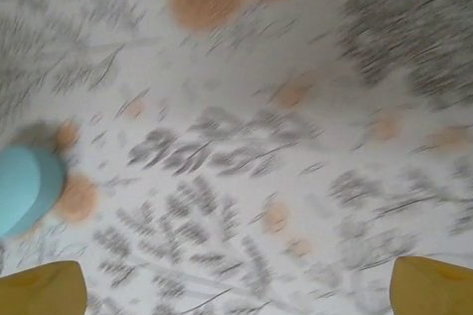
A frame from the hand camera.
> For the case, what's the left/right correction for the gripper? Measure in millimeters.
left: 120 mm
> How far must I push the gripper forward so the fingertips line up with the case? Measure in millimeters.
roughly 107 mm
